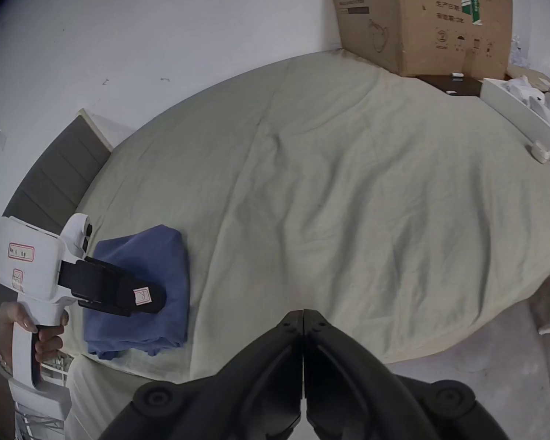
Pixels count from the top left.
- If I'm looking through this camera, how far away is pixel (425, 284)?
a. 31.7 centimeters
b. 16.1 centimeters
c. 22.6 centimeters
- b
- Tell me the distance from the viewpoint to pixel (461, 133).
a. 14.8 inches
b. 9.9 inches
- b
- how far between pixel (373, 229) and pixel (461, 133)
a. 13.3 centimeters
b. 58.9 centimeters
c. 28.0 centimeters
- c
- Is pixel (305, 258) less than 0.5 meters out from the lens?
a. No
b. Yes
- b
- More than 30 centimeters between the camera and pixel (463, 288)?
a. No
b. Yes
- a
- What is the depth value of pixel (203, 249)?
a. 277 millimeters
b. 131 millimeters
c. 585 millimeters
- a
